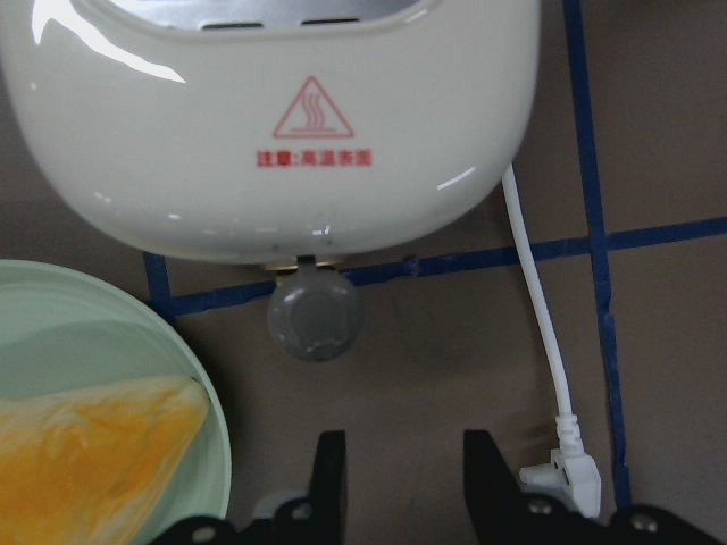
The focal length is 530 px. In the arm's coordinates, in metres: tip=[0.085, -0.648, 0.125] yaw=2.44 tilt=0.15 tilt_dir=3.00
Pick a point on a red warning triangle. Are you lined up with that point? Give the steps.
Red warning triangle: pixel (314, 116)
Where the gripper would land: (360, 380)
Gap right in the picture ≈ -0.028 m
Gap up in the picture ≈ 0.095 m
Picture right, in the arm's axes = (cos(yaw), sin(yaw)) = (cos(2.44), sin(2.44)) = (-0.764, 0.645)
Picture up, in the arm's axes = (-sin(yaw), cos(yaw)) = (-0.645, -0.764)
Move = gap right * picture right + gap up * picture up = -0.028 * (-0.764, 0.645) + 0.095 * (-0.645, -0.764) = (-0.040, -0.091) m
Target = tip + move = (0.085, -0.648) + (-0.040, -0.091) = (0.045, -0.739) m
Length of the move = sqrt((-0.040)^2 + (-0.091)^2) = 0.099 m
Lined up (within 0.02 m)? 0.099 >= 0.02, so no
